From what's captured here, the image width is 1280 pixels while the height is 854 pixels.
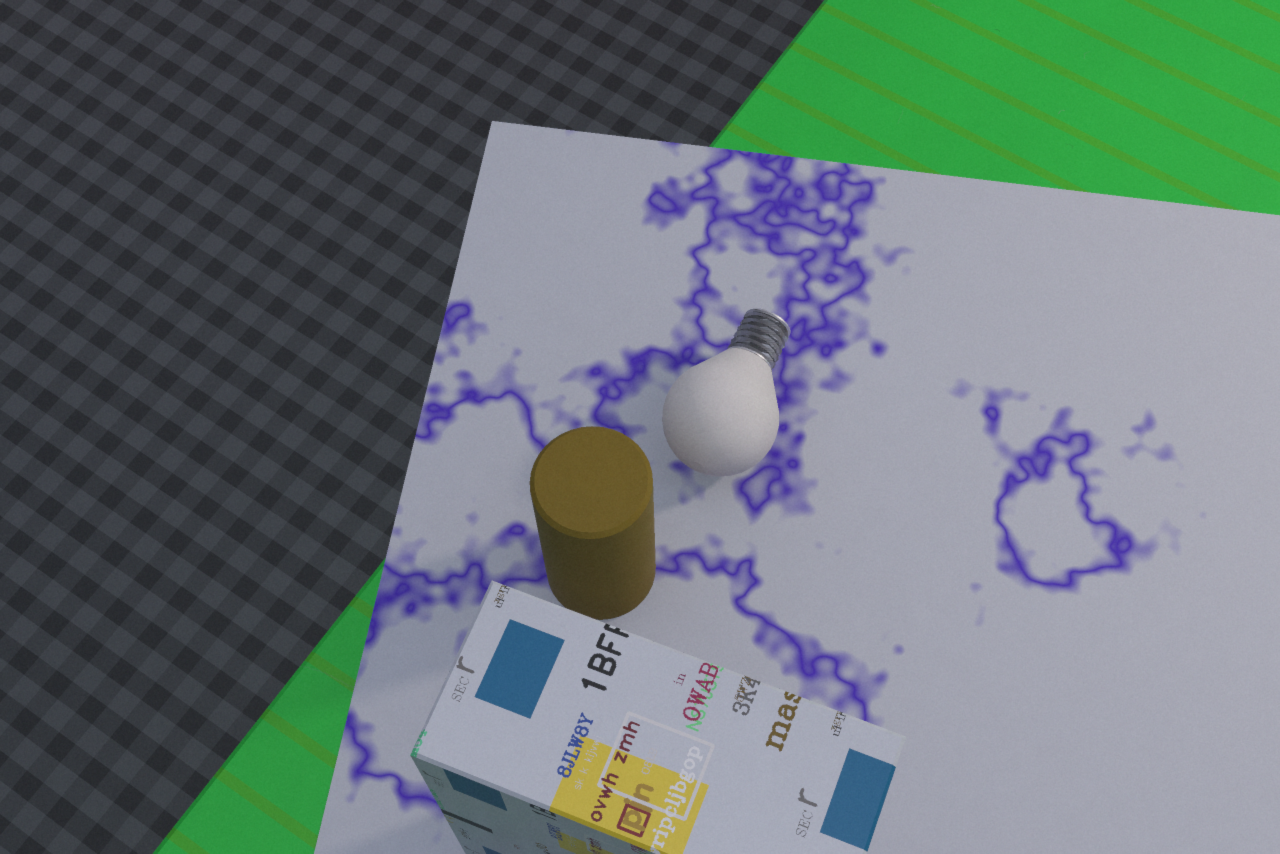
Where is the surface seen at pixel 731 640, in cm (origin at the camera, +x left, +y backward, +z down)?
(-2.9, -52.2, 6.7)

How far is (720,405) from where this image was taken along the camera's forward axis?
51.6 cm

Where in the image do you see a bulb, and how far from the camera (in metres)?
(729, 401), 0.517 metres

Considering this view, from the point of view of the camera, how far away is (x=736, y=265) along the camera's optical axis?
582 millimetres

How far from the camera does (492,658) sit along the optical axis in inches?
13.68

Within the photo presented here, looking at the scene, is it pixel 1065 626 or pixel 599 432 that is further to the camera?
pixel 1065 626

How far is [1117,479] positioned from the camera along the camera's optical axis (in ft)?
1.782

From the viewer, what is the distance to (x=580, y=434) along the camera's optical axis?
47.5 cm

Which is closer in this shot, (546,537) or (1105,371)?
(546,537)

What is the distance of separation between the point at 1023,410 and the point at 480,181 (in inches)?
8.24

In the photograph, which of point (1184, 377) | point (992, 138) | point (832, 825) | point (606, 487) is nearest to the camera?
point (832, 825)

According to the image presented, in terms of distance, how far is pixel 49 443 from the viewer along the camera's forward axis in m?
1.509

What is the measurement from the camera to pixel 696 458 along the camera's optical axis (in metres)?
0.524

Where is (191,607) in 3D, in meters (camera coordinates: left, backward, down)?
(0.390, -1.437, 0.157)

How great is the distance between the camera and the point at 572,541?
1.531 feet

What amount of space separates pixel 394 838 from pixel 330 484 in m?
1.012

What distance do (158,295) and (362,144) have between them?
25.1 cm

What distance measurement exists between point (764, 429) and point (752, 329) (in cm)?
3.7
